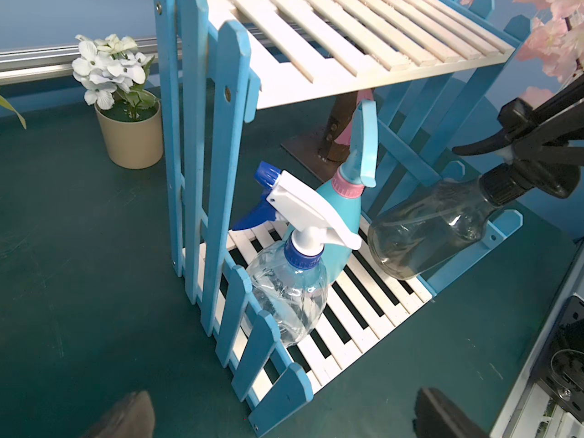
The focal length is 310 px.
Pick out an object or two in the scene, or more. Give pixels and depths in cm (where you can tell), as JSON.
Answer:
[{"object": "teal bottle", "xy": [340, 208]}, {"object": "dark smoky bottle", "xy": [427, 228], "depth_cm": 32.4}, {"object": "clear bottle", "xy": [287, 284]}]

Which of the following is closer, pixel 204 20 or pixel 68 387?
pixel 204 20

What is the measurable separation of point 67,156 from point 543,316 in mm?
705

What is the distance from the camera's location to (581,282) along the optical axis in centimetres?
50.5

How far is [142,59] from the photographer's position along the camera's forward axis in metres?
0.37

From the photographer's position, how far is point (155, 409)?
0.28 meters

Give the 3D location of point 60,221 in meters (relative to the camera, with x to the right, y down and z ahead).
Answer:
(-0.273, 0.002, 0.354)

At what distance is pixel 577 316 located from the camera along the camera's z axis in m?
0.46

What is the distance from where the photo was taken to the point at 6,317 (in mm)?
289

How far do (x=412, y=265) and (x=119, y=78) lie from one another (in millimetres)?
400

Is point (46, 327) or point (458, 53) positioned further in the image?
point (46, 327)

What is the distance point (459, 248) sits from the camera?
0.32 m

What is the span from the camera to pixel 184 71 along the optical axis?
16.6 centimetres

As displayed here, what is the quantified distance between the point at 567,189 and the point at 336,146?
0.32 metres

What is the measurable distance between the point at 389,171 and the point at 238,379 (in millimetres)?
303

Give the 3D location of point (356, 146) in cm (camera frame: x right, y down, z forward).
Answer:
(5.6, -5.9, 26.4)

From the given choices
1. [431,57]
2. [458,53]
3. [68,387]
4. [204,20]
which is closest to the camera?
[204,20]

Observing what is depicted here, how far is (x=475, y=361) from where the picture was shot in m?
0.39
